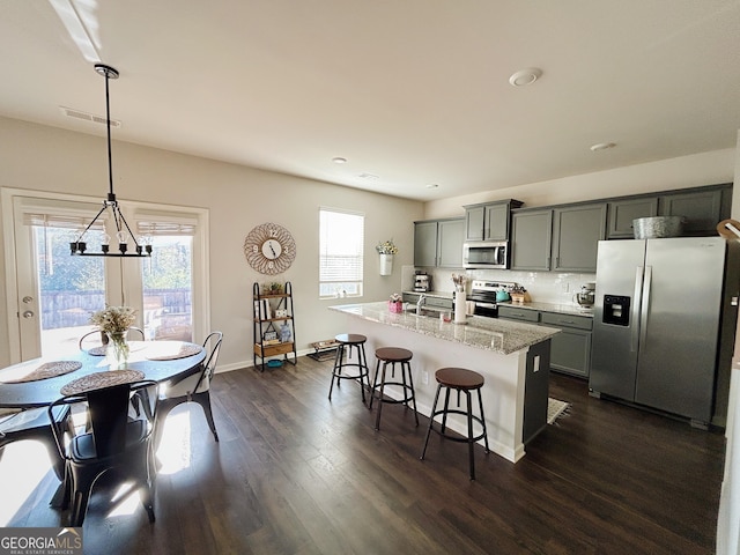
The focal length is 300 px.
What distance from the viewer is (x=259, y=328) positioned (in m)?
4.34

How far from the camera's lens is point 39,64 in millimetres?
1977

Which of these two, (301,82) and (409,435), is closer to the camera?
(301,82)

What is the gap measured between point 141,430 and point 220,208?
281 cm

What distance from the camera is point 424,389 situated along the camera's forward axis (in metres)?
3.04

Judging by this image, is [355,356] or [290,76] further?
[355,356]

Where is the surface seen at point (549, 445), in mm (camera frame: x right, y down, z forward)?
(1491, 1395, 2490)

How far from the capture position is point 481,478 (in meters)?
2.11

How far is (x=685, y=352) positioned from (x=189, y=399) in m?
4.48

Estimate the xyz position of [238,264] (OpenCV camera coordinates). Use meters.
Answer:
(-1.81, -0.18, 4.14)

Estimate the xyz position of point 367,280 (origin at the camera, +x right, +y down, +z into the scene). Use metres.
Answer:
(-0.05, 0.05, 5.60)

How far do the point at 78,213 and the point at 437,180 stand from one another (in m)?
4.46

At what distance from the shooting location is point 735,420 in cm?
139

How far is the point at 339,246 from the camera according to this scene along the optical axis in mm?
5219

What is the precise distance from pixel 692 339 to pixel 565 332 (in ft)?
3.86

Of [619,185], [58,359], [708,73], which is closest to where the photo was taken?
[708,73]

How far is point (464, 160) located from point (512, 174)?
104cm

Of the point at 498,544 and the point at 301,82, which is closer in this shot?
the point at 498,544

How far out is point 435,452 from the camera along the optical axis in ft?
7.88

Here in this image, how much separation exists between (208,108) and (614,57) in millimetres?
2910

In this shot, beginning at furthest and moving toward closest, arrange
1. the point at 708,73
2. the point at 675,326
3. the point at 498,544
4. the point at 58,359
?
the point at 675,326 > the point at 58,359 > the point at 708,73 > the point at 498,544

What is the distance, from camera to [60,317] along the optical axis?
3.12 m

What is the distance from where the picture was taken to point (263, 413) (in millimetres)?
2959
